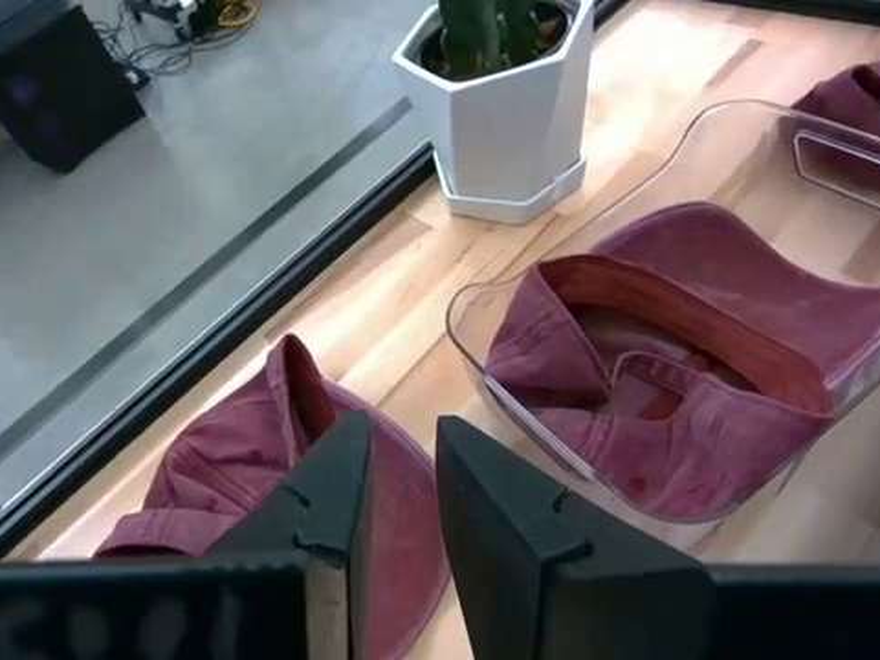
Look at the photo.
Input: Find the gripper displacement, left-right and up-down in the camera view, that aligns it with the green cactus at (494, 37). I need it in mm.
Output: Centering the claw on the green cactus at (494, 37) means moving it 83 millimetres to the right and 109 millimetres up.
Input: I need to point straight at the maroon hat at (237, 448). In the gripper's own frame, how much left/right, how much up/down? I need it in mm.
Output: In the tool frame, pointing the fingers straight at the maroon hat at (237, 448) calls for a shift of 96 millimetres to the left and 166 millimetres down.
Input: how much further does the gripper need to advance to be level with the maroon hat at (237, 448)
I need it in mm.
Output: The along-axis distance from the fingertips to the maroon hat at (237, 448) works out to 275 millimetres.
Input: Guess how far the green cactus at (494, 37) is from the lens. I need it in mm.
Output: From the lens, the green cactus at (494, 37) is about 403 millimetres away.
